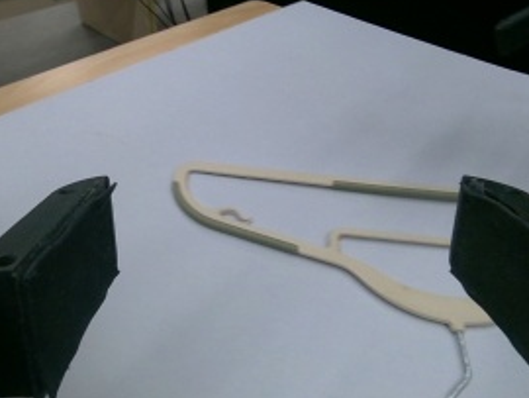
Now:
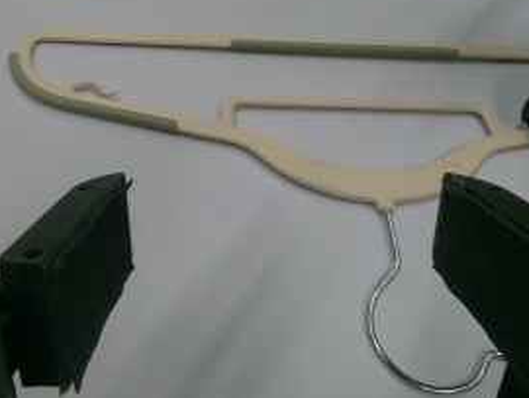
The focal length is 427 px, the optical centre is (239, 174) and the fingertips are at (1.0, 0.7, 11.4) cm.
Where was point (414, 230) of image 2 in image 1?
[481, 349]
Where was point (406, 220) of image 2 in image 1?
[474, 341]
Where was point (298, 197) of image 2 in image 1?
[387, 314]
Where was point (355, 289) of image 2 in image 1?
[432, 392]
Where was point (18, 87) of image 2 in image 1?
[180, 208]
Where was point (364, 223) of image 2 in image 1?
[439, 340]
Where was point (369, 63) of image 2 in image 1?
[442, 206]
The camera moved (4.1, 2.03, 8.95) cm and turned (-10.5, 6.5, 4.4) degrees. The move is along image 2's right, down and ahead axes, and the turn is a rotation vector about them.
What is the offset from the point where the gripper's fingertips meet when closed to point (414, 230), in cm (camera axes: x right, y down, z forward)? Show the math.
In image 1: (481, 349)
Lens distortion: small, but the parallax is too slight for a reliable depth
Depth ≈ 19.5 cm
Right of the camera = (x − centre x) × depth / focal length = (414 − 239) × 19.5 / 427 = 8.0 cm
Down from the camera = (y − centre y) × depth / focal length = (230 − 174) × 19.5 / 427 = 2.6 cm
From the fingertips = (right, down, depth) − fingertips = (8.0, 2.6, 19.5) − (1.0, 0.7, 11.4) = (7.0, 1.9, 8.1) cm
Would the fingertips close on that exact spot? no
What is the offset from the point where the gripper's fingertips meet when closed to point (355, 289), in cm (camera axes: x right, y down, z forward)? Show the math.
In image 1: (432, 392)
Lens distortion: small, but the parallax is too slight for a reliable depth
Depth ≈ 17.6 cm
Right of the camera = (x − centre x) × depth / focal length = (355 − 239) × 17.6 / 427 = 4.8 cm
Down from the camera = (y − centre y) × depth / focal length = (289 − 174) × 17.6 / 427 = 4.7 cm
From the fingertips = (right, down, depth) − fingertips = (4.8, 4.7, 17.6) − (1.0, 0.7, 11.4) = (3.8, 4.0, 6.2) cm
Would the fingertips close on that exact spot? no
